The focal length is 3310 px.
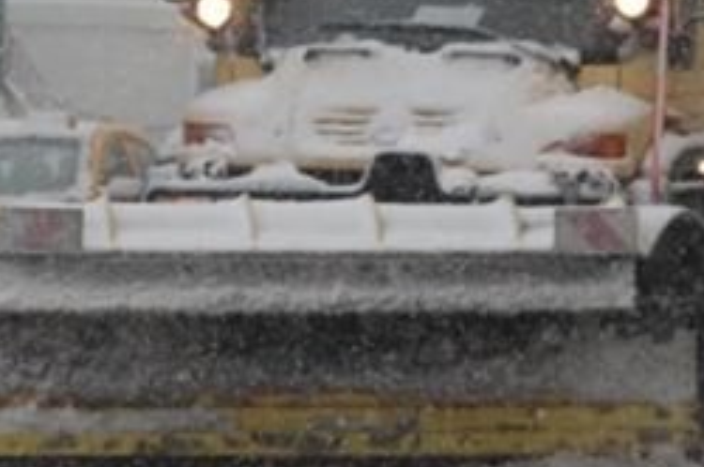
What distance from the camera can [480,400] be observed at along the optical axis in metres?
10.7

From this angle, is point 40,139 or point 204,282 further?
point 40,139

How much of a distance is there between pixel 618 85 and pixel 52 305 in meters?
2.52

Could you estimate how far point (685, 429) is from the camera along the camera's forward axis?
419 inches

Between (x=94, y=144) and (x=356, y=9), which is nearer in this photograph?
(x=356, y=9)

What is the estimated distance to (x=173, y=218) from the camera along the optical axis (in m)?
10.6

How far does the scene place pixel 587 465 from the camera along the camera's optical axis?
10958mm

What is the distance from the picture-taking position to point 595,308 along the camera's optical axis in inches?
405

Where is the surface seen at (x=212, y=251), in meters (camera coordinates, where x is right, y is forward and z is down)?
(-0.44, 10.43, 0.06)

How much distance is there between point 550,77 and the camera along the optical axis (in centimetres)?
1173

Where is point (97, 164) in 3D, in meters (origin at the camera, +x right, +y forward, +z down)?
(-1.46, 18.99, -0.40)

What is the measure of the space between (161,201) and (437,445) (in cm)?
134

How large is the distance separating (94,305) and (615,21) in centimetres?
255

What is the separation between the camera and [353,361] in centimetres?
1088

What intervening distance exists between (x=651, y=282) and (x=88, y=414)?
189 cm

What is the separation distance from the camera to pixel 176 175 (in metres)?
11.5

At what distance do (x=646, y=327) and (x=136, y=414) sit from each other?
1.68 metres

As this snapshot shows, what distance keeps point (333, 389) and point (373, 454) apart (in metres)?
0.25

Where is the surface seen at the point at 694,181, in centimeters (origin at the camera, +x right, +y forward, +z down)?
(124, 1206, -19)

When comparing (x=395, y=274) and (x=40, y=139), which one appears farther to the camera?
(x=40, y=139)

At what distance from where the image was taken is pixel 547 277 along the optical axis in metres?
10.3
